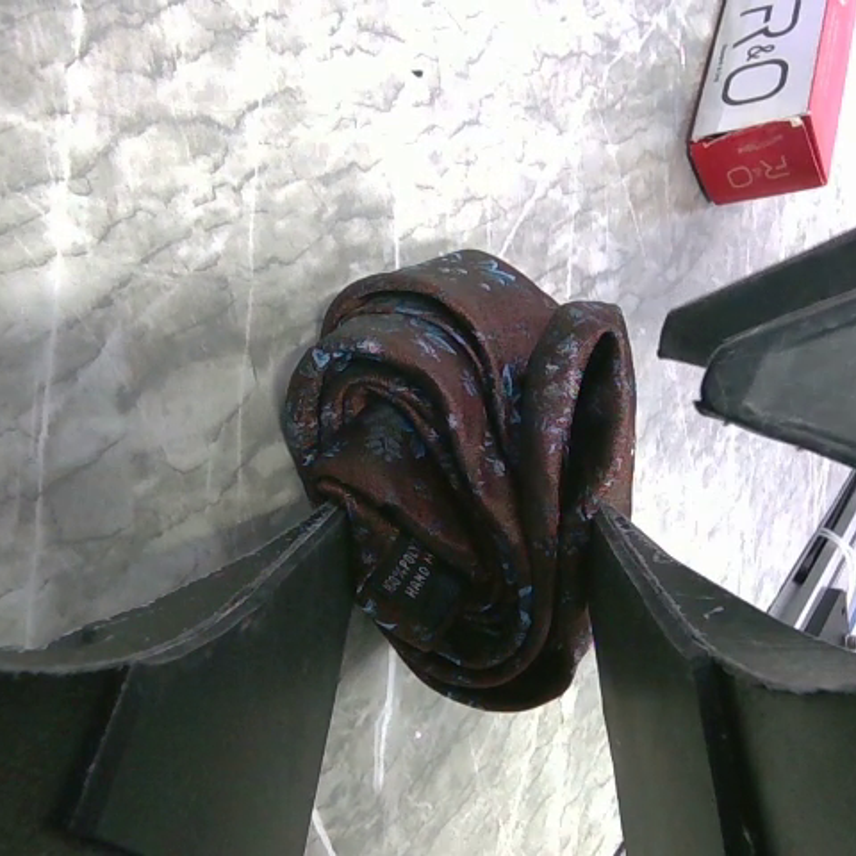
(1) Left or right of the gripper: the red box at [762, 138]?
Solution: right
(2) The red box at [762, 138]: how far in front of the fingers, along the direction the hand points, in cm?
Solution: 18.9
